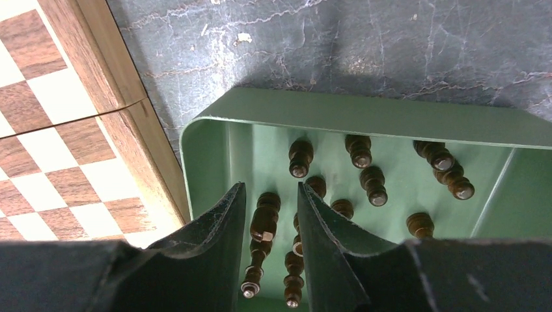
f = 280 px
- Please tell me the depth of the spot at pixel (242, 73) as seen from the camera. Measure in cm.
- About 16.6 centimeters.
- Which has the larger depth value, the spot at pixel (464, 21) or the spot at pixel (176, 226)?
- That's the spot at pixel (176, 226).
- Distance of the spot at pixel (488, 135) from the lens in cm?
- It's 11.2 centimeters away.
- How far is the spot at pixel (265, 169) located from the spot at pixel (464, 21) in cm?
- Roughly 13.8 centimeters in a straight line.
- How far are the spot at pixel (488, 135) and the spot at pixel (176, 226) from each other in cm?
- It's about 18.6 centimeters.
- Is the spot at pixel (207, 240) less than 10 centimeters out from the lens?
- yes
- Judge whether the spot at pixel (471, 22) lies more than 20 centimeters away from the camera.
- no
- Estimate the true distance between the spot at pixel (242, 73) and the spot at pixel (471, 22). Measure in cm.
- Approximately 12.2 centimeters.
